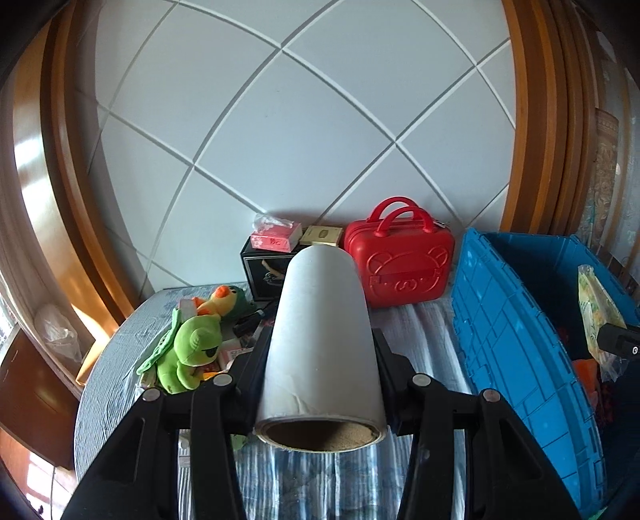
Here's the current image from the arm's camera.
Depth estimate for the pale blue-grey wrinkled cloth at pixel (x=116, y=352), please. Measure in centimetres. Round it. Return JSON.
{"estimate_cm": 58}
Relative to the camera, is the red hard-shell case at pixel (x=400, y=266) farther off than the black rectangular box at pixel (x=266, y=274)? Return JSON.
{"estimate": false}
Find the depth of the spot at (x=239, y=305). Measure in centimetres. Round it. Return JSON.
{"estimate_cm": 67}
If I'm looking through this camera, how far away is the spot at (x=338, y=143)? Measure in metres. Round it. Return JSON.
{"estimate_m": 0.62}
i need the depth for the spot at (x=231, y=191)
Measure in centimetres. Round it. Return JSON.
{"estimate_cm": 68}
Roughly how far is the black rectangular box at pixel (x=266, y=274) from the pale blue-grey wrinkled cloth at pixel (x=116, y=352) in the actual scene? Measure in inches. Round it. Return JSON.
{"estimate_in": 24}
